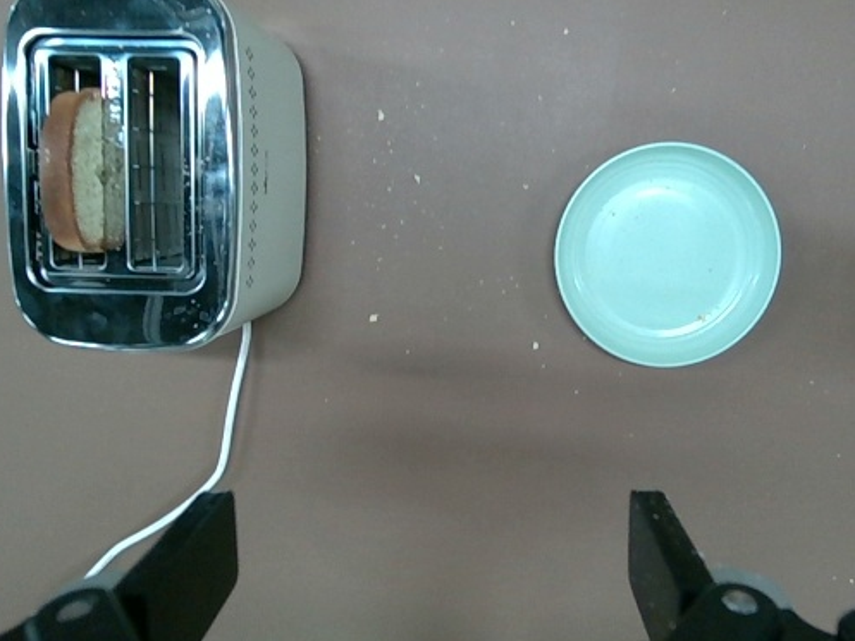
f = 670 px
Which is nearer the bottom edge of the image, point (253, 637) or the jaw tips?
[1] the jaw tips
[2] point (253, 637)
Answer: [2]
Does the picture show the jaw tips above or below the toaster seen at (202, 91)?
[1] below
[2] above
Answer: [1]
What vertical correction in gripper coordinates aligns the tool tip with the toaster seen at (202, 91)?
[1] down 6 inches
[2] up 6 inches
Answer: [2]
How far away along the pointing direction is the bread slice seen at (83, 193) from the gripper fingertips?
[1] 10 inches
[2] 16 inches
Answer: [1]
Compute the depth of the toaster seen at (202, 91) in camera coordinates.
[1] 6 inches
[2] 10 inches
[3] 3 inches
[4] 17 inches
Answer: [4]
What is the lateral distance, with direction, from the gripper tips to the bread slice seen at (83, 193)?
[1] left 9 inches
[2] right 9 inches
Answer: [1]
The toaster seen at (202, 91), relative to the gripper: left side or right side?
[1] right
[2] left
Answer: [2]
